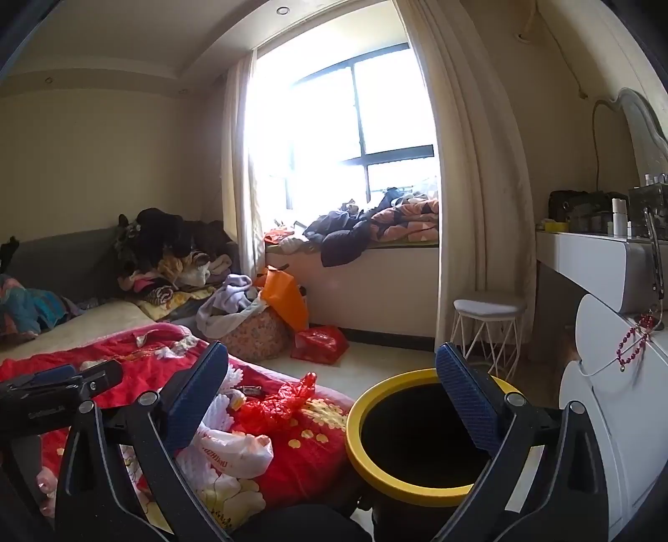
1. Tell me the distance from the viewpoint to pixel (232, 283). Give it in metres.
1.60
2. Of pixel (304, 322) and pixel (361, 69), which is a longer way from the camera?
pixel (361, 69)
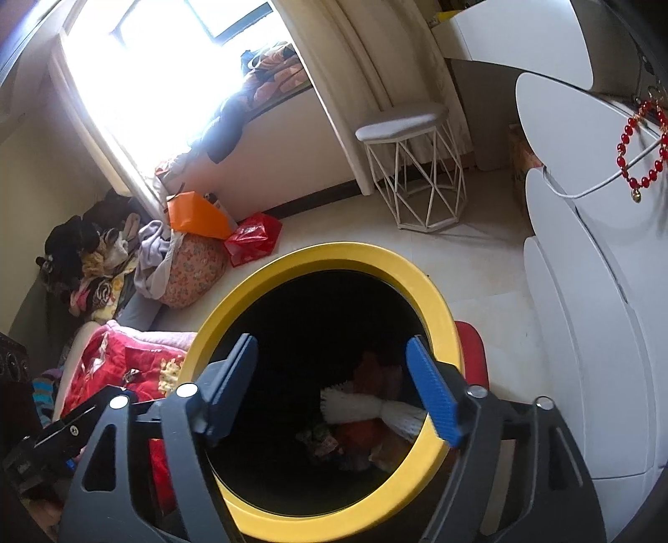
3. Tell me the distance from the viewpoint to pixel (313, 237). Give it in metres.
1.29
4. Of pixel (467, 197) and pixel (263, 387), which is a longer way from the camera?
pixel (467, 197)
